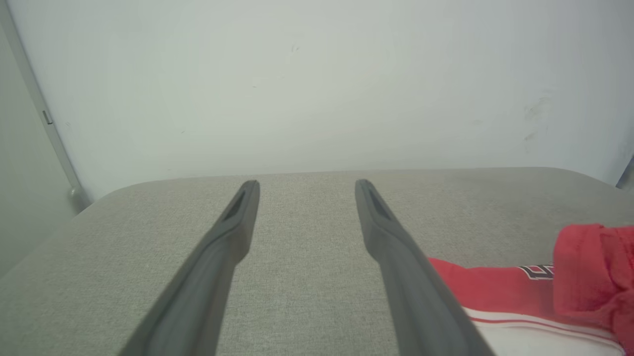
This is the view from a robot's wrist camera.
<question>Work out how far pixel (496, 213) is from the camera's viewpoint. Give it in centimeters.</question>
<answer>37.4 cm</answer>
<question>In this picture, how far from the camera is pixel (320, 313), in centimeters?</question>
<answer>23.3 cm</answer>
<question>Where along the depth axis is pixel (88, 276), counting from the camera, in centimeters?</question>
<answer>27.1 cm</answer>
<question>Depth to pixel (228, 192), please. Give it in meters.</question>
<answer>0.441 m</answer>
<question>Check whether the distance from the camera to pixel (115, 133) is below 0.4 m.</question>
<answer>nope</answer>
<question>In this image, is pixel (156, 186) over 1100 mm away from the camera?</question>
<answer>nope</answer>
